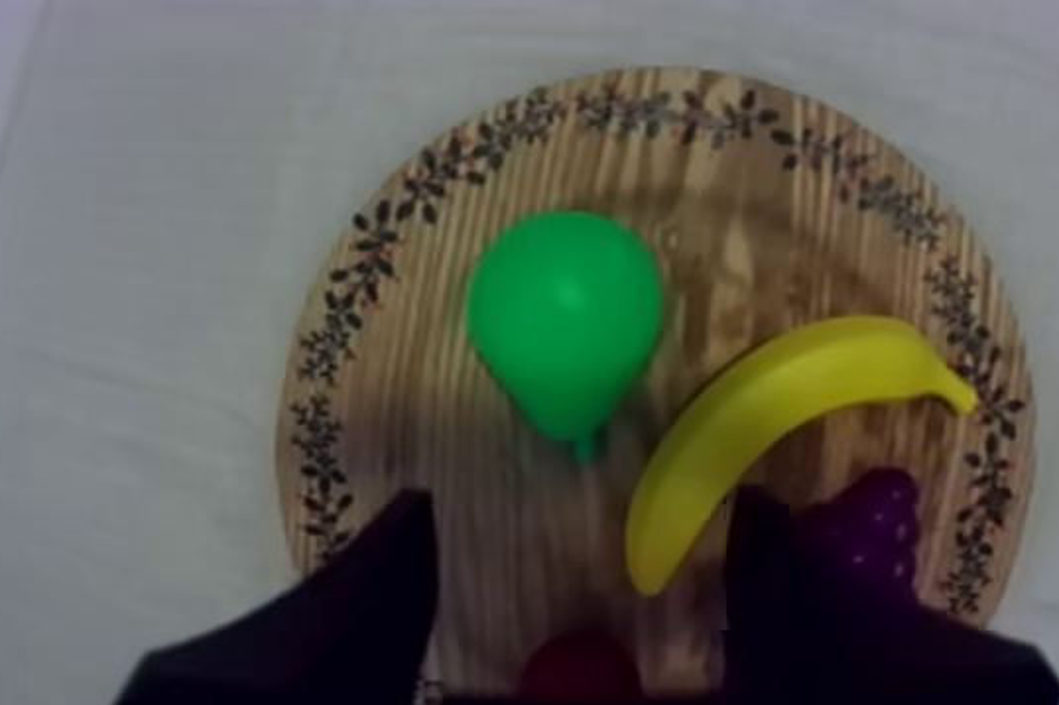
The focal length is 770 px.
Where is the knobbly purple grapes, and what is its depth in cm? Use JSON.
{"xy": [880, 534], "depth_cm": 27.2}
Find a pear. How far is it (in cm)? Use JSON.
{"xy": [567, 316], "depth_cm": 25.4}
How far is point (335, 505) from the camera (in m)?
0.315
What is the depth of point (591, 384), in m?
0.265
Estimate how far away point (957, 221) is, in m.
0.288
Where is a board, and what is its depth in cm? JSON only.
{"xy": [331, 375], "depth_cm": 31.3}
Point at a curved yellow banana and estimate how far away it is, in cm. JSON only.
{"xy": [776, 424], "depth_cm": 27.2}
